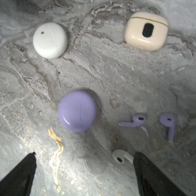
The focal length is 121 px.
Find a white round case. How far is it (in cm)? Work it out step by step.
Pixel: (50, 40)
Edge pixels: (32, 40), (67, 40)
Apparent size = 67 - 32 = 35 px
Real size ~ 4.9 cm
Distance = focal length * real size / apparent size = 121 * 4.9 / 35 = 16.9 cm
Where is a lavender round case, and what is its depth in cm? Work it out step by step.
Pixel: (77, 111)
Edge pixels: (63, 97), (91, 125)
Apparent size = sqrt((91 - 63)**2 + (125 - 97)**2) = 40 px
Real size ~ 4.9 cm
Distance = focal length * real size / apparent size = 121 * 4.9 / 40 = 14.8 cm
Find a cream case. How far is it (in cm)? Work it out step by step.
Pixel: (146, 31)
Edge pixels: (126, 26), (166, 36)
Apparent size = sqrt((166 - 126)**2 + (36 - 26)**2) = 41 px
Real size ~ 5.2 cm
Distance = focal length * real size / apparent size = 121 * 5.2 / 41 = 15.3 cm
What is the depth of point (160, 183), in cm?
6.6
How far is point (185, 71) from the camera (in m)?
0.166
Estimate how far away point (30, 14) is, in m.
0.200
